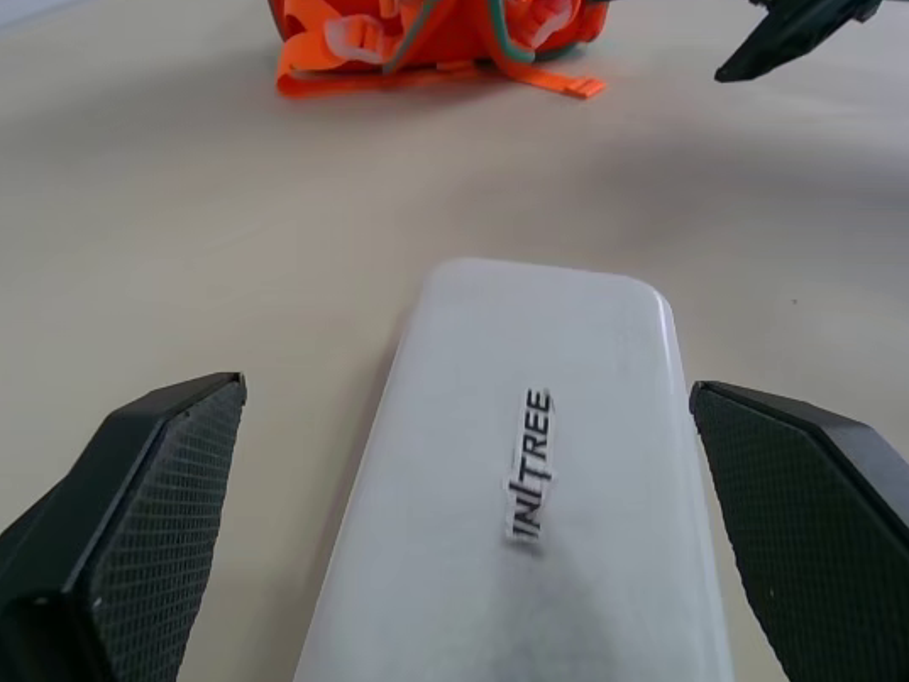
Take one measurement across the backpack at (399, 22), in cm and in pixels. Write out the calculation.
True span ≈ 19.2 cm
Endpoints: (276, 22), (603, 22)
Span in the image = 603 − 276 = 327 px
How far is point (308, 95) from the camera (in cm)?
39.5
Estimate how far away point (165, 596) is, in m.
0.072
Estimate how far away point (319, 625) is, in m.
0.120
